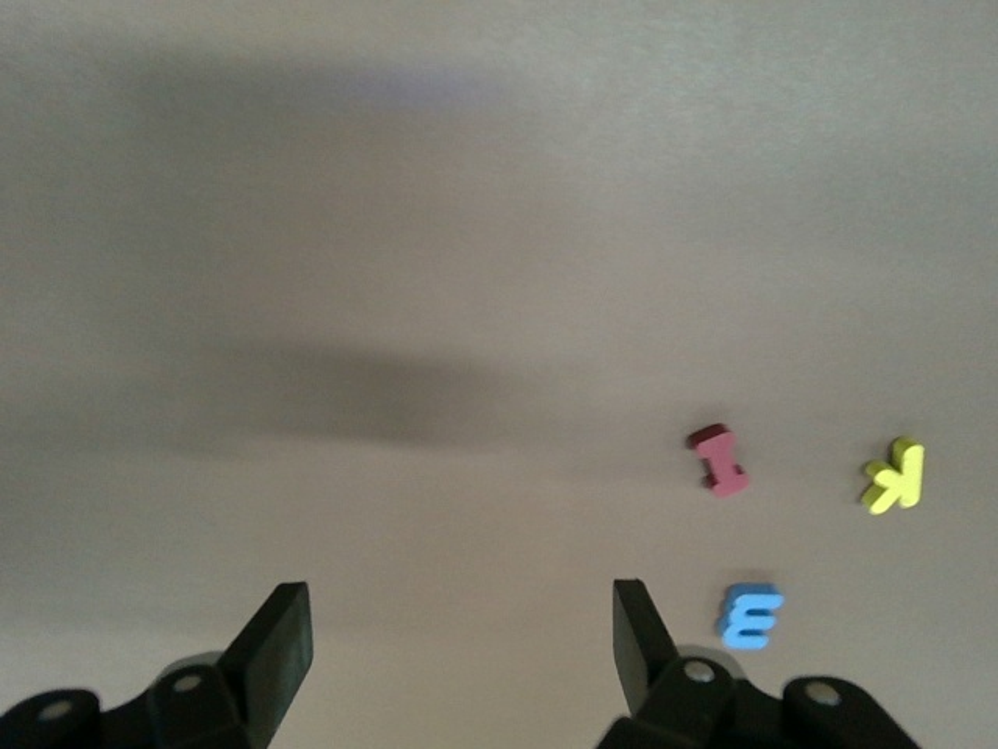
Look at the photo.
Loading items starting from the right side of the image, is the yellow letter at (897, 476) loaded after or before the dark red letter at (721, 459)?
A. after
B. before
B
Sweeping the dark red letter at (721, 459) away from the yellow letter at (897, 476) means moving it which way in the image, right or left?
A. left
B. right
A
After the wrist spins the camera 360 degrees about its viewing axis, where does the small blue letter at (749, 617) appear, left or right?
A. left
B. right
B
If the screen darkens row by row starting at the top, which of the small blue letter at (749, 617) or the dark red letter at (721, 459) goes dark first?
A. the dark red letter
B. the small blue letter
A
